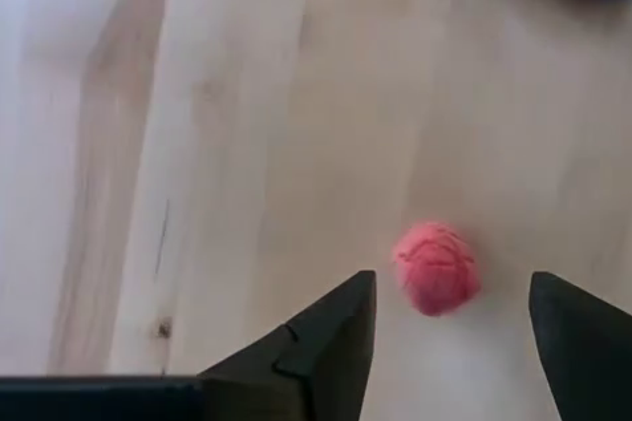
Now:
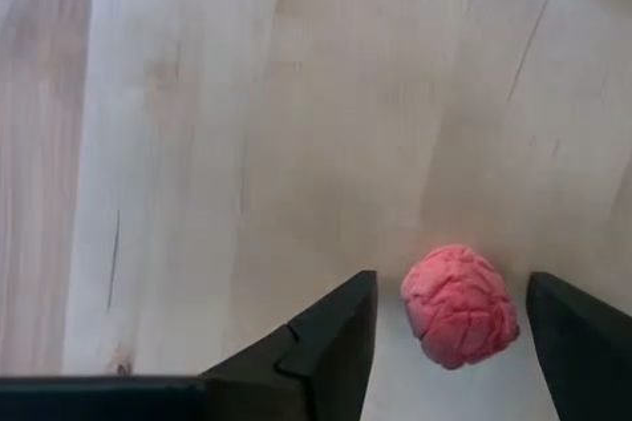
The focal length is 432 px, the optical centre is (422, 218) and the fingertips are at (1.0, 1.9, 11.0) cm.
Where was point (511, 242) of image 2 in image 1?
[477, 220]
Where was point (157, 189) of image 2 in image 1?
[200, 182]
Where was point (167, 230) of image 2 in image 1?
[207, 216]
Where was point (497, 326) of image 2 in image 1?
[462, 278]
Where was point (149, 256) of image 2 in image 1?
[190, 238]
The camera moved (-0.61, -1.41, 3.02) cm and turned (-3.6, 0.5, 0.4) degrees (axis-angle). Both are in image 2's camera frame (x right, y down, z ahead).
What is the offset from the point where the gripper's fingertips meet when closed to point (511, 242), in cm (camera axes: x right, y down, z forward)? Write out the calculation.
Same point in image 1: (477, 220)
Lens distortion: small
Without the rotation = (477, 220) rotated by (3.6, -0.5, -0.4) degrees = (473, 192)
Shift in y = 192 - 242 = -50 px
Pixels from centre = 192 - 218 = -26 px
Depth = (focal length * move down - pixels from centre * move ahead) / shift = (432 * (-1.41) - (-26) * 3.02) / (-50) = (-609.12 - (-78.52)) / (-50) = -530.6 / (-50) = 10.6 cm
Right of the camera = (x - centre x) * depth / focal length = (511 - 422) * 10.6 / 432 = 2.2 cm
Down from the camera = (y - centre y) * depth / focal length = (242 - 218) * 10.6 / 432 = 0.6 cm
Offset = (right, down, depth) - fingertips = (2.2, 0.6, 10.6) - (1.0, 1.9, 11.0) = (1.2, -1.3, -0.4) cm
Between the fingers? maybe
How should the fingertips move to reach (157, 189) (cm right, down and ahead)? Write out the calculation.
Same point in image 1: (200, 182)
Lens distortion: small
Without the rotation = (200, 182) rotated by (3.6, -0.5, -0.4) degrees = (193, 156)
Shift in x = 193 - 157 = 36 px
Pixels from centre = 193 - 422 = -229 px
Depth = (focal length * move right - pixels from centre * move ahead) / shift = (432 * (-0.61) - (-229) * 3.02) / 36 = (-263.52 - (-691.58)) / 36 = 428.06 / 36 = 11.9 cm
Right of the camera = (x - centre x) * depth / focal length = (157 - 422) * 11.9 / 432 = -7.3 cm
Down from the camera = (y - centre y) * depth / focal length = (189 - 218) * 11.9 / 432 = -0.8 cm
Offset = (right, down, depth) - fingertips = (-7.3, -0.8, 11.9) - (1.0, 1.9, 11.0) = (-8.3, -2.7, 0.9) cm
Between the fingers? no
